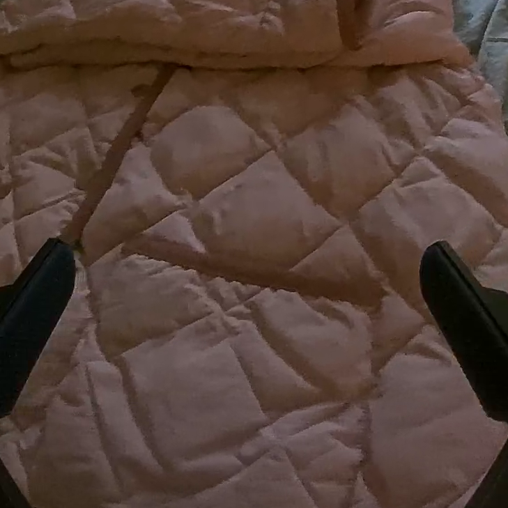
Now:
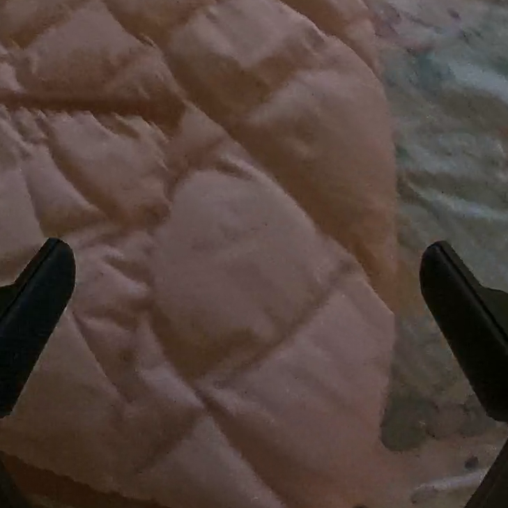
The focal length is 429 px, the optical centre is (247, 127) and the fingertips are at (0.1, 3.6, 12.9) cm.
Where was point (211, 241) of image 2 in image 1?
[417, 414]
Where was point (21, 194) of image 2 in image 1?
[236, 373]
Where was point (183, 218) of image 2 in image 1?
[392, 395]
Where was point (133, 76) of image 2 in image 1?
[331, 255]
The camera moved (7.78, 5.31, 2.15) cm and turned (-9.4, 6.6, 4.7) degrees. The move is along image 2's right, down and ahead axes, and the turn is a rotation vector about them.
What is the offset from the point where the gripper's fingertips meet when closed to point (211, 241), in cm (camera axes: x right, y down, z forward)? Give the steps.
In image 1: (417, 414)
Lens distortion: too large to triangulate
Estimated depth ≈ 14.6 cm
Right of the camera = (x - centre x) × depth / focal length = (211 - 247) × 14.6 / 429 = -1.2 cm
Down from the camera = (y - centre y) × depth / focal length = (241 - 127) × 14.6 / 429 = 3.9 cm
Offset = (right, down, depth) - fingertips = (-1.2, 3.9, 14.6) - (0.1, 3.6, 12.9) = (-1.3, 0.3, 1.7) cm
Between the fingers? no
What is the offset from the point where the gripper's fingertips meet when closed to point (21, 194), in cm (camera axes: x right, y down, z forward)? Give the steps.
In image 1: (236, 373)
Lens distortion: too large to triangulate
Estimated depth ≈ 16.2 cm
Right of the camera ≈ -9.6 cm
Down from the camera ≈ 2.8 cm
Offset = (right, down, depth) - fingertips = (-9.6, 2.8, 16.2) - (0.1, 3.6, 12.9) = (-9.7, -0.8, 3.3) cm
Between the fingers? no
